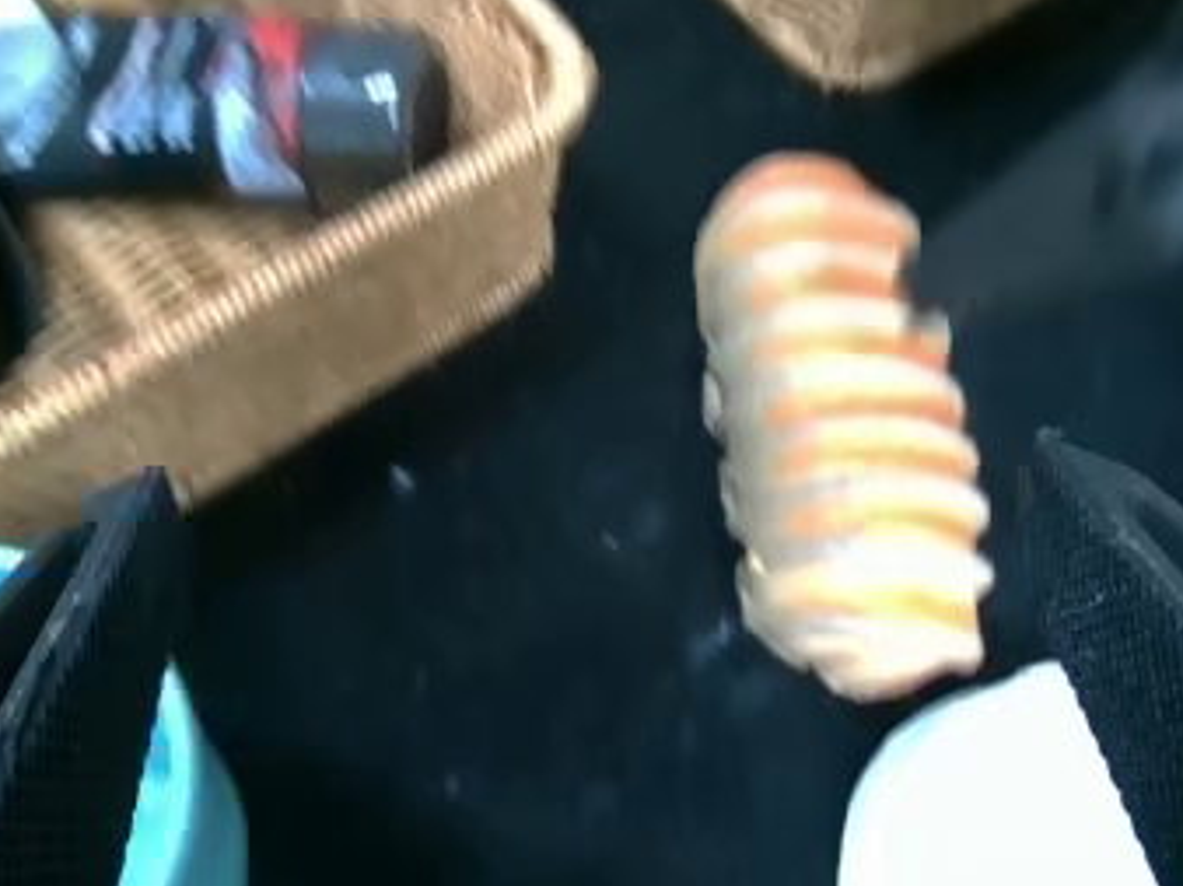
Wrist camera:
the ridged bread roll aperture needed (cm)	6
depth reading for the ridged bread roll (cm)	27
